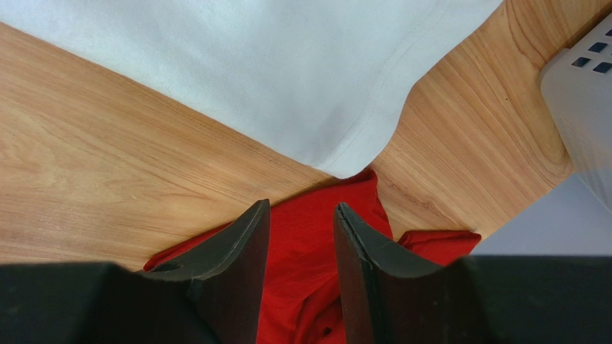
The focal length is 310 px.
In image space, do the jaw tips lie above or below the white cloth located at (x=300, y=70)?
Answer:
below
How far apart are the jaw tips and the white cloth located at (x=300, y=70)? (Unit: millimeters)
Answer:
64 millimetres
